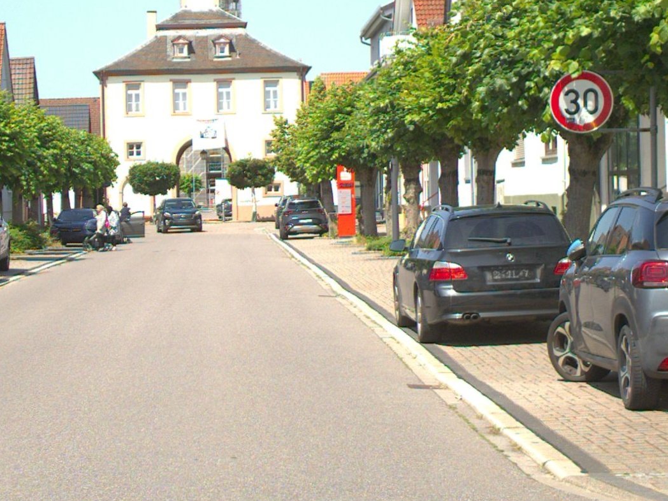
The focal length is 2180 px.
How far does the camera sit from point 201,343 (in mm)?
23948

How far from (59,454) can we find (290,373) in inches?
277

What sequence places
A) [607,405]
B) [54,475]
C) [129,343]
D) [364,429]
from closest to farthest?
[54,475], [364,429], [607,405], [129,343]

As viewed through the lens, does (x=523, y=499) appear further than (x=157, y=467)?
No

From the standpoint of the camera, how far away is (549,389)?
18874 mm

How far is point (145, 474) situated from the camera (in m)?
12.6

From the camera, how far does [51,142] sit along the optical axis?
225 ft

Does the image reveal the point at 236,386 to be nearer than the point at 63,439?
No

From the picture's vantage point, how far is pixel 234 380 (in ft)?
64.5

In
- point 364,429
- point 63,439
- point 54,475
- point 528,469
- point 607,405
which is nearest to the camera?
point 54,475

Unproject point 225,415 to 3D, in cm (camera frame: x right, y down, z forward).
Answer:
(-82, 124, 1642)

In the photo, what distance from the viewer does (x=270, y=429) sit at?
50.7 feet

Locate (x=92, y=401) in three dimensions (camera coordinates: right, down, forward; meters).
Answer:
(-1.94, 1.21, 17.50)

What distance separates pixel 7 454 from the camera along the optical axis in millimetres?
13847

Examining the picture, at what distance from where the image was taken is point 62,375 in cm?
2031

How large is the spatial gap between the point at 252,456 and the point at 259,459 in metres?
0.15

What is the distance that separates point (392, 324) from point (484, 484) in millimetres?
15788

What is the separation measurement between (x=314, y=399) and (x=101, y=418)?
2405 mm

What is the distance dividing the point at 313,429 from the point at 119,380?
4.31 m

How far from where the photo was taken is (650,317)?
52.5 ft

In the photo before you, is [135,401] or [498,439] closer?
[498,439]

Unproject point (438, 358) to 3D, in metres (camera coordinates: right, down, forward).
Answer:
(1.06, 1.09, 22.34)

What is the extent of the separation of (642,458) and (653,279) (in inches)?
99.1
